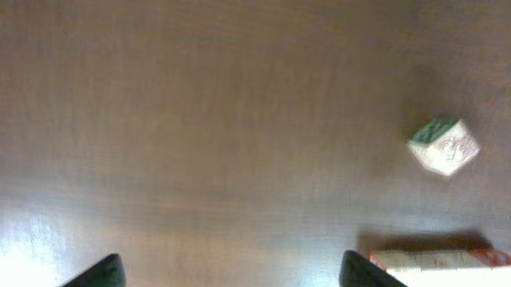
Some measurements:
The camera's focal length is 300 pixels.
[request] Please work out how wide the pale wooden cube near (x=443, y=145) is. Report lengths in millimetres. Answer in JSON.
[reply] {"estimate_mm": 44}
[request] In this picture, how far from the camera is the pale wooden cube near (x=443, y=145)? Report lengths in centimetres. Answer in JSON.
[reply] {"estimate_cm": 22.1}
